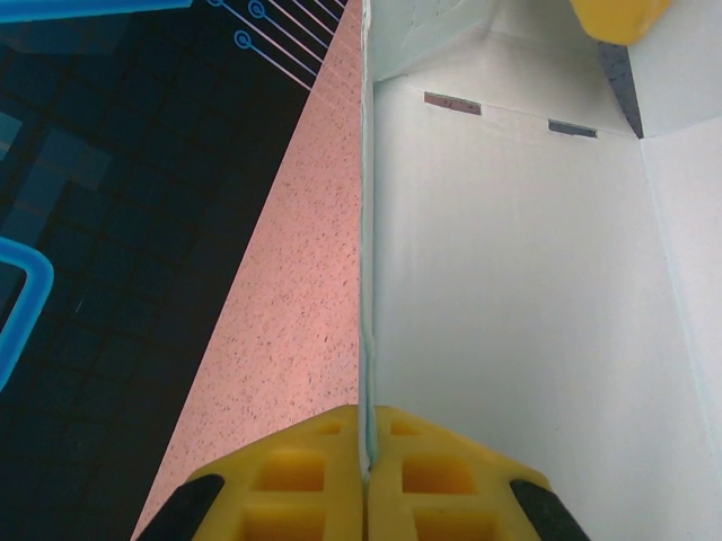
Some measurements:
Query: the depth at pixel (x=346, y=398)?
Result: 0.258 m
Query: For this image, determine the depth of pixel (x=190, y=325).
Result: 0.420 m
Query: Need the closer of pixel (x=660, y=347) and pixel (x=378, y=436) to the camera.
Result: pixel (x=378, y=436)
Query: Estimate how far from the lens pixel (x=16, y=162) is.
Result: 0.335 m
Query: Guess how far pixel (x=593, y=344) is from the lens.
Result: 0.135 m
